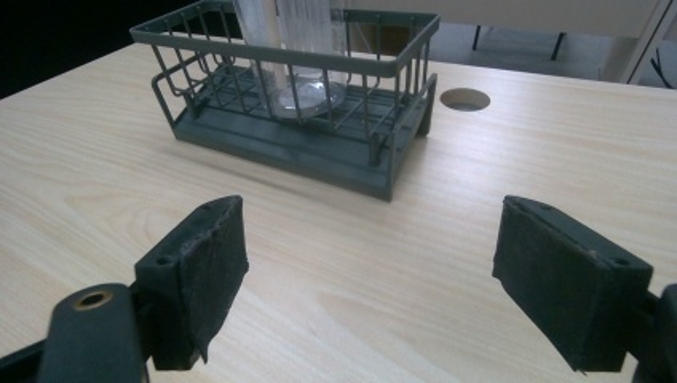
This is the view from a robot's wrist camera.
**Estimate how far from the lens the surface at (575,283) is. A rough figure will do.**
About 7 centimeters

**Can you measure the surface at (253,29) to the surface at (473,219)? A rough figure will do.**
About 19 centimeters

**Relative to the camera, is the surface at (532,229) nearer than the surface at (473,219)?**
Yep

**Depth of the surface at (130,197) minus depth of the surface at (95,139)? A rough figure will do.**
About -7 centimeters

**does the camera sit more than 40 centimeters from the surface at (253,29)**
Nope

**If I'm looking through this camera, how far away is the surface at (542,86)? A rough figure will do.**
About 37 centimeters

